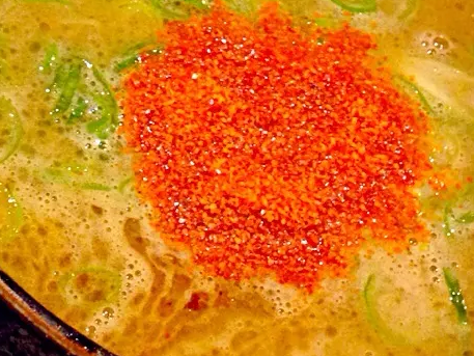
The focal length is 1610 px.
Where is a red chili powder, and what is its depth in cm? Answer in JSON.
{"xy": [274, 145], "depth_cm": 24.1}
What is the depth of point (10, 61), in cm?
25.2
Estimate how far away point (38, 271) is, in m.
0.228
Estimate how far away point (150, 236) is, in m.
0.232
